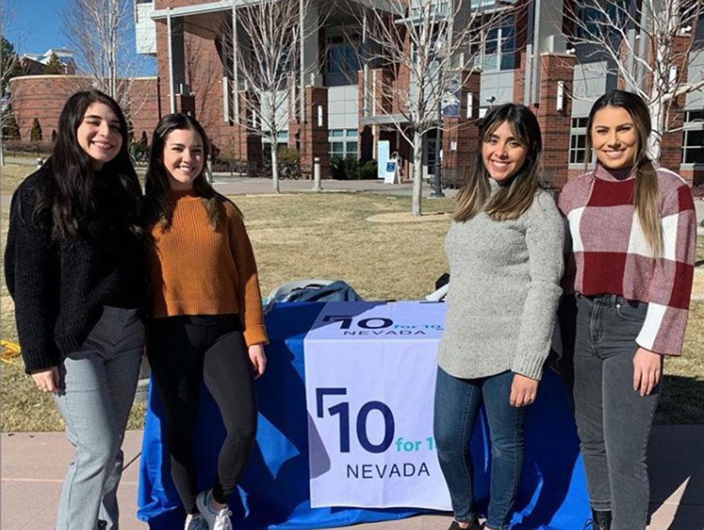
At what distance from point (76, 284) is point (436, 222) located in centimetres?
1260

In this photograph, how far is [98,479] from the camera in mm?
2473

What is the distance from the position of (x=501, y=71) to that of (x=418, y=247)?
21.7 meters

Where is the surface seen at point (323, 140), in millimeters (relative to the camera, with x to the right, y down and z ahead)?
(-1523, -6654, 33250)

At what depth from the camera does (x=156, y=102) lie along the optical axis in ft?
134

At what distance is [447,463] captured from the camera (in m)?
2.66

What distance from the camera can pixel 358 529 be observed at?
3.09 m

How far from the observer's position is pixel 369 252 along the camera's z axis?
10750mm

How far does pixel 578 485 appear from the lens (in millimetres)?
3014

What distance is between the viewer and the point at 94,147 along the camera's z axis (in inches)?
95.8

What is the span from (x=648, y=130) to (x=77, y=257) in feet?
7.26

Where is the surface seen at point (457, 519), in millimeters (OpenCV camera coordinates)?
(467, 1130, 2766)

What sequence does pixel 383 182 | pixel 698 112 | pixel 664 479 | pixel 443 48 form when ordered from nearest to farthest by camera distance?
pixel 664 479 < pixel 443 48 < pixel 698 112 < pixel 383 182

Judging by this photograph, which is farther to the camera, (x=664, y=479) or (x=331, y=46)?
(x=331, y=46)

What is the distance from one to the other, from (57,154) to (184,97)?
38.8m

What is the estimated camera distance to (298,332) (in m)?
3.19

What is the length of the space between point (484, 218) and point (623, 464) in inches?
42.6

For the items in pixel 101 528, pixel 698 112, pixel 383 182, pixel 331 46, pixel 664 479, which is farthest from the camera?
pixel 331 46

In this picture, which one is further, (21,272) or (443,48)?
(443,48)

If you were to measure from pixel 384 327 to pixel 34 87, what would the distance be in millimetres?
46430

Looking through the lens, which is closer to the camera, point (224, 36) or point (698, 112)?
point (698, 112)

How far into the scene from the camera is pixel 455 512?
275 centimetres

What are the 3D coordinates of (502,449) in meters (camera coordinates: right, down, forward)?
(0.62, 0.76, 2.56)
